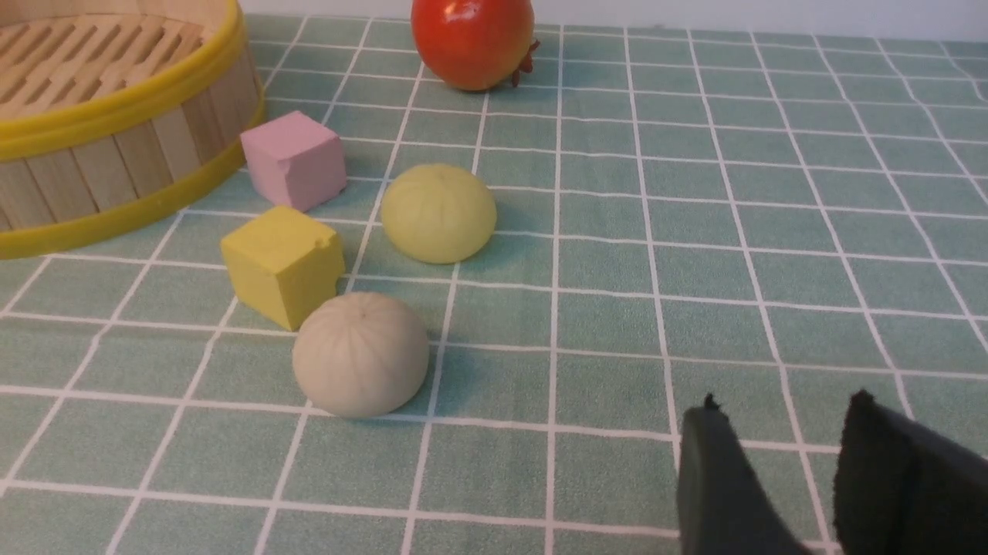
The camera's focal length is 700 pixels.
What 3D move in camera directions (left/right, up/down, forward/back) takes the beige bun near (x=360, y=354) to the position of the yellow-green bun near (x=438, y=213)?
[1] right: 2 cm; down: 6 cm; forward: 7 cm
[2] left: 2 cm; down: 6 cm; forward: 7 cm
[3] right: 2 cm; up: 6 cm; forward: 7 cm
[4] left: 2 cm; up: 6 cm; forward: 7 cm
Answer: 3
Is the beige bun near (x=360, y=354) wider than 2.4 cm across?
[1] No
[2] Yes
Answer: 2
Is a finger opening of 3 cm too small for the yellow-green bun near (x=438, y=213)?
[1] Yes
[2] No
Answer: 1
